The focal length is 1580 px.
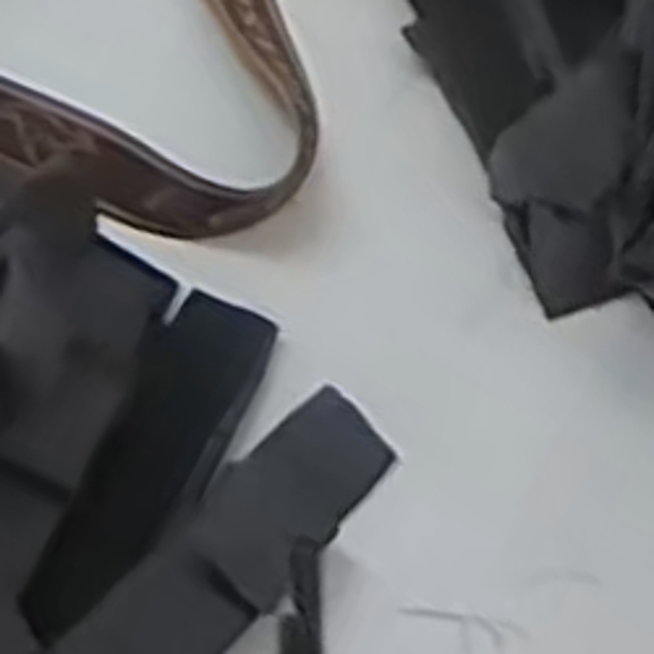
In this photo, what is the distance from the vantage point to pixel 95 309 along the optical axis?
2.064 feet

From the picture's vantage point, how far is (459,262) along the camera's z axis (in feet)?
2.272

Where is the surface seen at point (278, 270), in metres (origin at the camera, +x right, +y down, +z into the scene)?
(-0.021, -0.025, 0.688)

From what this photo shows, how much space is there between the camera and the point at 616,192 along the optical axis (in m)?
0.653

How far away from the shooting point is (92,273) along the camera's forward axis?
0.637 m

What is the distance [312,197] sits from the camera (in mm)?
705

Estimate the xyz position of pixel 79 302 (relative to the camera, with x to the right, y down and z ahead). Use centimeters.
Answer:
(-9.7, -1.0, 62.3)

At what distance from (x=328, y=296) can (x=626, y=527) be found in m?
0.159

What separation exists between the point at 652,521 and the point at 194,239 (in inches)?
8.94

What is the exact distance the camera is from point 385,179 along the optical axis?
70.8cm

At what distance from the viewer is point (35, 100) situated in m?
0.709

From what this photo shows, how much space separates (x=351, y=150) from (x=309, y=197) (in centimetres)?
3.1

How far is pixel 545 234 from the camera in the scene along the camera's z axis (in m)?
0.670

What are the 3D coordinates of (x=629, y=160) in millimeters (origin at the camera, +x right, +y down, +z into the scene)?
(125, -69, 650)

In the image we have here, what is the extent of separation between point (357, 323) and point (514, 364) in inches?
2.72

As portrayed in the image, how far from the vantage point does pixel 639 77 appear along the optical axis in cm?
65.1
